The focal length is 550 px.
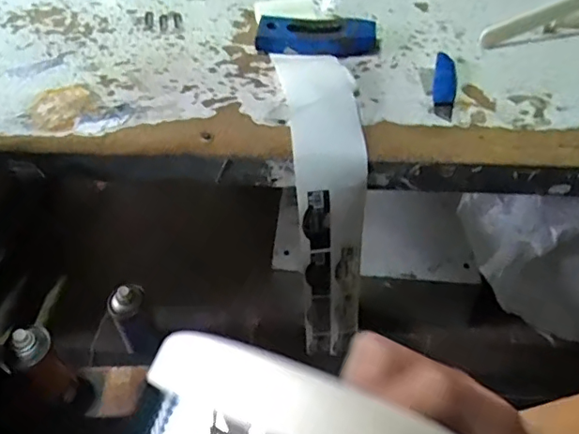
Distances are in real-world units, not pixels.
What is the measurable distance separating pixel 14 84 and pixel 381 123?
406mm

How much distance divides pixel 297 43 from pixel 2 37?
376 millimetres

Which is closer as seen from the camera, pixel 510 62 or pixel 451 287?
pixel 510 62

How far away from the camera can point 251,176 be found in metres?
0.548

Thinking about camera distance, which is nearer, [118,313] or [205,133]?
[205,133]

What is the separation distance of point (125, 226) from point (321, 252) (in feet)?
2.263

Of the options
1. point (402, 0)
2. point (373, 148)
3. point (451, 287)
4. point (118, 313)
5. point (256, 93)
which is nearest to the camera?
point (373, 148)

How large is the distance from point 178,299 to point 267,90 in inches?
29.75

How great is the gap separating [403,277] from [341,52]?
526mm

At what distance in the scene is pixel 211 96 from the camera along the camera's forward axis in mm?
580

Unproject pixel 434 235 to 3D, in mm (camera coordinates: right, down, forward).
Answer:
(265, 34, 1016)

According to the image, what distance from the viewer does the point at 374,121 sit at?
54.6 cm

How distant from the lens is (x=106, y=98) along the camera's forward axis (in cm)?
57.8

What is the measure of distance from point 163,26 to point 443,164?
394mm

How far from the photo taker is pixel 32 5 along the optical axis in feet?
2.377

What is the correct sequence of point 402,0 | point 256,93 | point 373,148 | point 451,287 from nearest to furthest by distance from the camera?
1. point 373,148
2. point 256,93
3. point 402,0
4. point 451,287

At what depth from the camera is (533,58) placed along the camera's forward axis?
64.5 centimetres

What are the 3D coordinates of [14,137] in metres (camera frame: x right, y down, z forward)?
(-0.273, -0.079, 0.532)

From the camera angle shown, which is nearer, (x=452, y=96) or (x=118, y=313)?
(x=452, y=96)

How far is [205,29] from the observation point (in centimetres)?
67.8

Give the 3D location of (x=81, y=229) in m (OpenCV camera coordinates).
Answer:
(-0.449, 0.026, 1.168)

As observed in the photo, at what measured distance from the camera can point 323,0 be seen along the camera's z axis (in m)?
0.718

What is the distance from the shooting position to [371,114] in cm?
55.2
